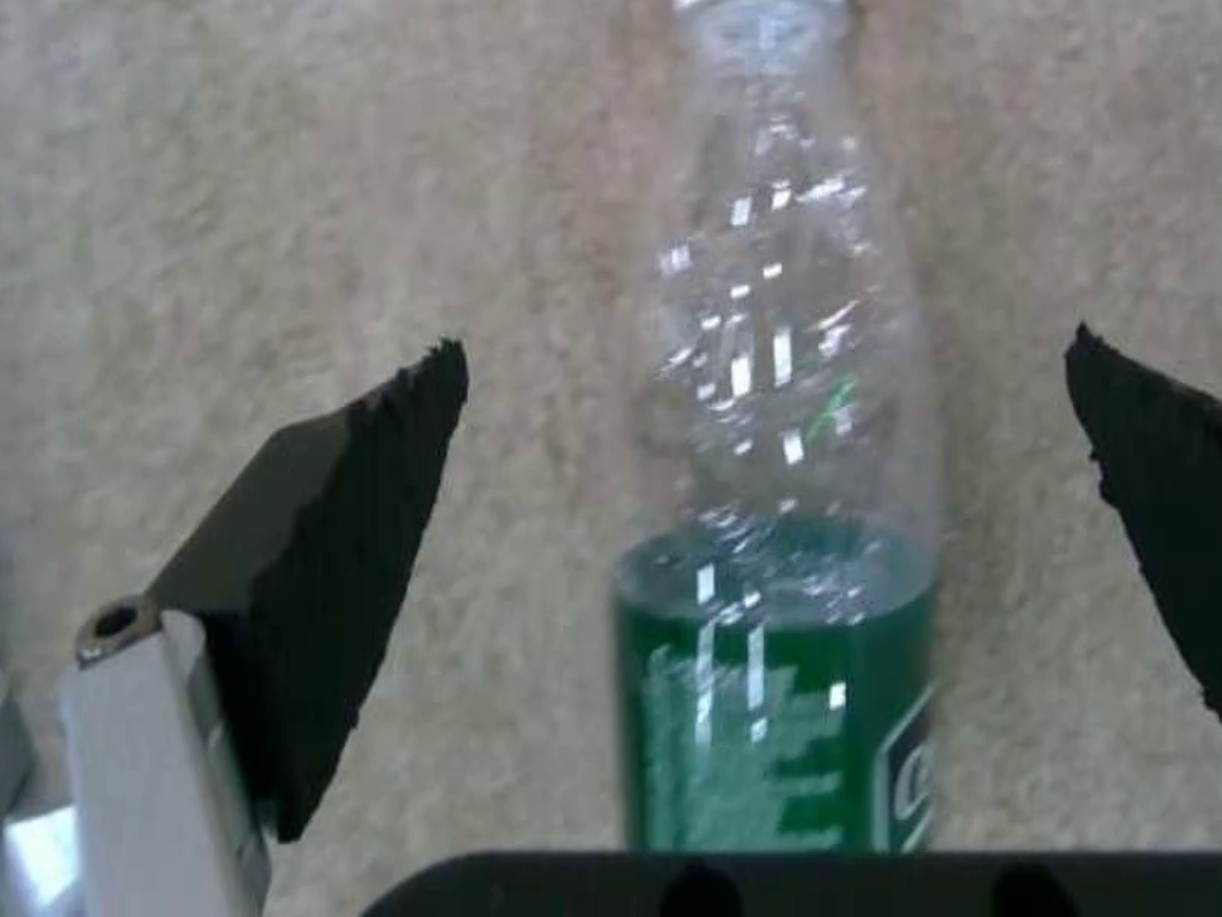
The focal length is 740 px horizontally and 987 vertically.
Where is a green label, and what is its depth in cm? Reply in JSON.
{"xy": [771, 740], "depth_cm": 11.7}
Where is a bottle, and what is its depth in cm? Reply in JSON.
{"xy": [777, 580], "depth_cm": 12.2}
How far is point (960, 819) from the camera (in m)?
0.169
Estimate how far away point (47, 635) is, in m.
0.218
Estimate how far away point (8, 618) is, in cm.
21.9
